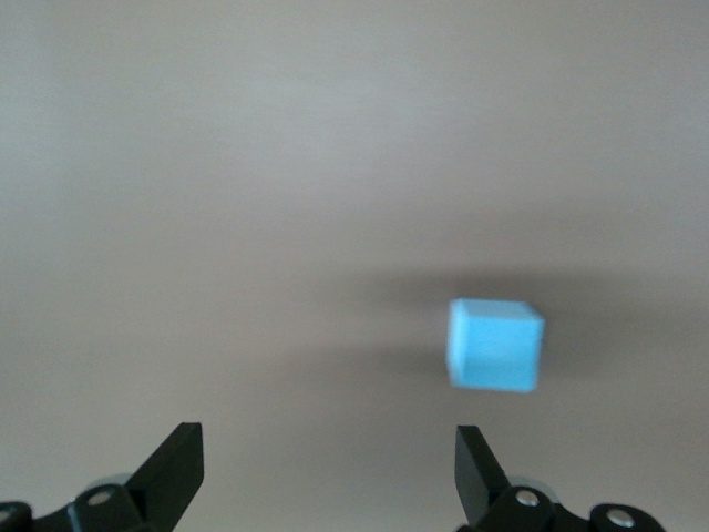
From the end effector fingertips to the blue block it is 18.6 centimeters.
